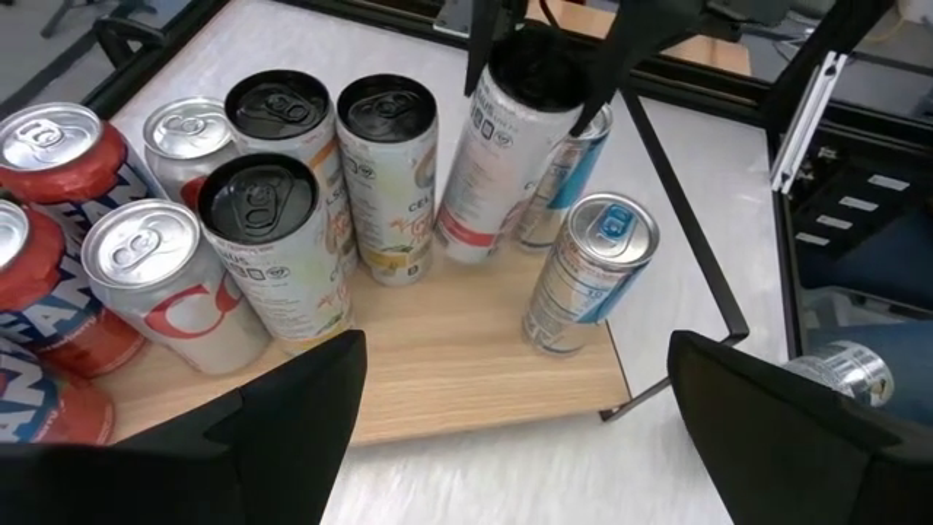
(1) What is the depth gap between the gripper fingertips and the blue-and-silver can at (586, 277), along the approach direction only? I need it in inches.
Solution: 6.2 in.
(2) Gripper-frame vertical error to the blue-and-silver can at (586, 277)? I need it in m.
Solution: 0.043 m down.
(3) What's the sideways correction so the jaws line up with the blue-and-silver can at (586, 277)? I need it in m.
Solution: 0.056 m to the right.
